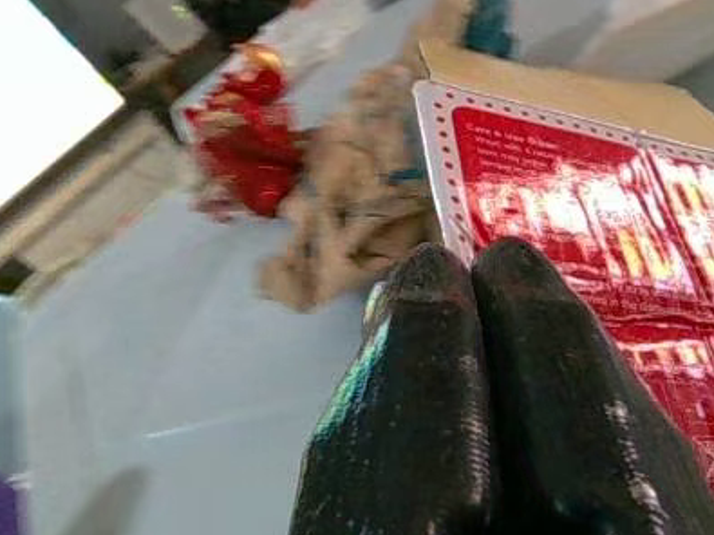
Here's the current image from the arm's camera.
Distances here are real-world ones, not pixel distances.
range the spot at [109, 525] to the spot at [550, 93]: 19.8 centimeters
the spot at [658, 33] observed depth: 21.9 centimeters
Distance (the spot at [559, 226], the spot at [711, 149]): 7.4 centimeters
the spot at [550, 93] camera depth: 17.2 centimeters
